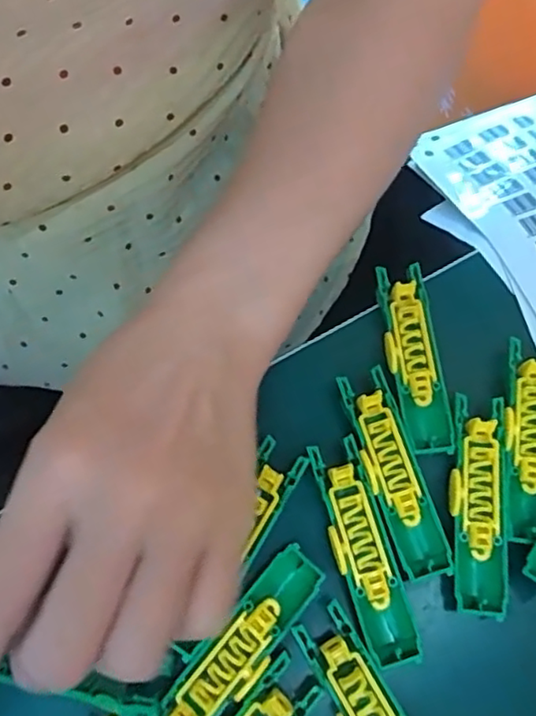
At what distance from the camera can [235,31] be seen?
26.1 centimetres

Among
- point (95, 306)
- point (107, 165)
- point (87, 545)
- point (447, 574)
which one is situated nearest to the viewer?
point (87, 545)

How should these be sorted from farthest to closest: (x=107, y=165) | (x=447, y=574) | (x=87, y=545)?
(x=107, y=165) > (x=447, y=574) > (x=87, y=545)

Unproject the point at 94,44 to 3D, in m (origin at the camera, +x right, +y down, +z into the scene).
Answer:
(-0.064, -0.116, 0.225)

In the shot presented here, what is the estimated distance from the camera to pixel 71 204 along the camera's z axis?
0.876ft

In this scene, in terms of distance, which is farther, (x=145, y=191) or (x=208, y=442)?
(x=145, y=191)

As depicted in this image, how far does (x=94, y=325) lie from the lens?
0.32m

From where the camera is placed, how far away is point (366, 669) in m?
0.20

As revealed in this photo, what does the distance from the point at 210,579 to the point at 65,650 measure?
4.1 centimetres

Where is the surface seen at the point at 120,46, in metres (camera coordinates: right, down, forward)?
(-0.057, -0.120, 0.233)

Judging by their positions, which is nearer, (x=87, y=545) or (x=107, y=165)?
(x=87, y=545)

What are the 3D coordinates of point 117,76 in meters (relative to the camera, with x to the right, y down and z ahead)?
(-0.059, -0.110, 0.238)

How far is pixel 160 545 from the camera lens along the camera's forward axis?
0.17 metres

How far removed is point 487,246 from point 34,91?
0.20 metres

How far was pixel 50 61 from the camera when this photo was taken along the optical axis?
0.22m

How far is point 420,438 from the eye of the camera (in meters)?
0.24

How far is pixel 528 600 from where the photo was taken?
0.23 m

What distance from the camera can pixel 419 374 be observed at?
0.789 ft

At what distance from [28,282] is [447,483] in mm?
212

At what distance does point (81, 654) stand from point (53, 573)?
0.071 feet

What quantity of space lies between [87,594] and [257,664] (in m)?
0.08

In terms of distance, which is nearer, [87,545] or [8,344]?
[87,545]

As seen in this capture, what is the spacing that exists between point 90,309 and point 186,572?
0.582 ft
